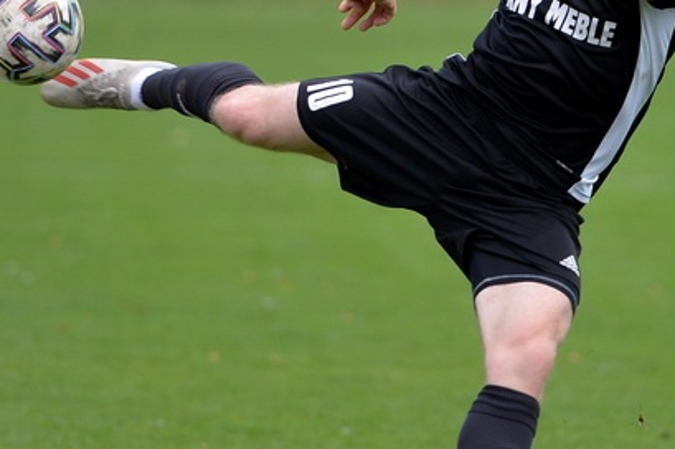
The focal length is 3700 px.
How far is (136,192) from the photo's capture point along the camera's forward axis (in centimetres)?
3191

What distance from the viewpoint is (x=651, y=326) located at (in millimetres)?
22362

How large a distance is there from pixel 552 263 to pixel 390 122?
111 centimetres

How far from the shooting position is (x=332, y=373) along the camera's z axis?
19657 millimetres

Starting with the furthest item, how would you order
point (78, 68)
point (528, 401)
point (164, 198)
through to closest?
point (164, 198) > point (78, 68) > point (528, 401)

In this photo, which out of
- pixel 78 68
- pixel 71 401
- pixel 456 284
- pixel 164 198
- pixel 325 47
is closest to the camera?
pixel 78 68

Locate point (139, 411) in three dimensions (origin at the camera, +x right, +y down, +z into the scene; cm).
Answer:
(-95, 90, 1780)

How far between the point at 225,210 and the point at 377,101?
1797 centimetres

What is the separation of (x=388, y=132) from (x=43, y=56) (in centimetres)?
140

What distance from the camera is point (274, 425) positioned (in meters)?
17.5

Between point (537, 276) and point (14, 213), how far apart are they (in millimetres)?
17789

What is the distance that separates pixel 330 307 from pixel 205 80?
1019 centimetres

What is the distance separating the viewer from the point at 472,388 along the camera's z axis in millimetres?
19260

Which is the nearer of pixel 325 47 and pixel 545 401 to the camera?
pixel 545 401

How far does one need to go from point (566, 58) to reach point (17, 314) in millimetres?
10496

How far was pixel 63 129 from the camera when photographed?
131ft

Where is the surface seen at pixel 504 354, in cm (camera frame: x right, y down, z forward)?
(50, 39, 1110)

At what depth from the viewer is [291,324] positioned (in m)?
22.1

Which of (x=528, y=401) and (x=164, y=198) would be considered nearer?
(x=528, y=401)

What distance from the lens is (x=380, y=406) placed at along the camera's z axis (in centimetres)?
1832

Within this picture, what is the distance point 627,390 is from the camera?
19.2m

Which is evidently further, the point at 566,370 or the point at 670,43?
the point at 566,370

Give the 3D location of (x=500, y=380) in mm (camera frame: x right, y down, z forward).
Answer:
(485, 463, 11010)
